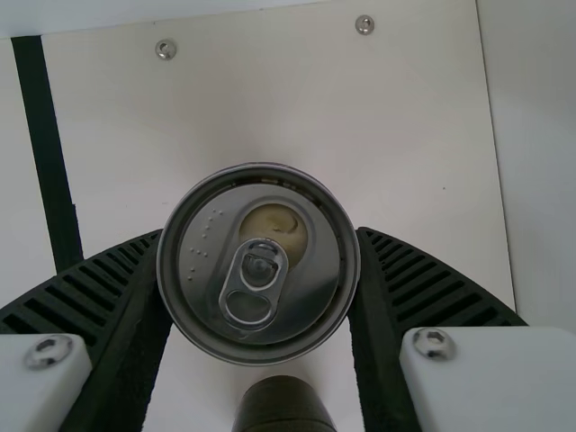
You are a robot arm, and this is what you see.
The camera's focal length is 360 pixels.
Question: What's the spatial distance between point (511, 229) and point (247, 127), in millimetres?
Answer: Best guess: 205 millimetres.

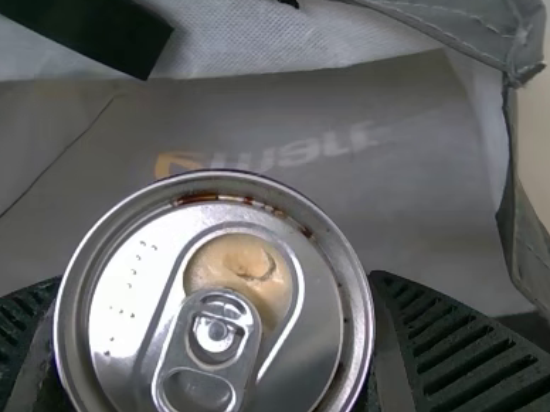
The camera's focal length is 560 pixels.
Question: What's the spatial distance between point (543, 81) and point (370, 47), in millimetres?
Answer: Best guess: 293 millimetres.

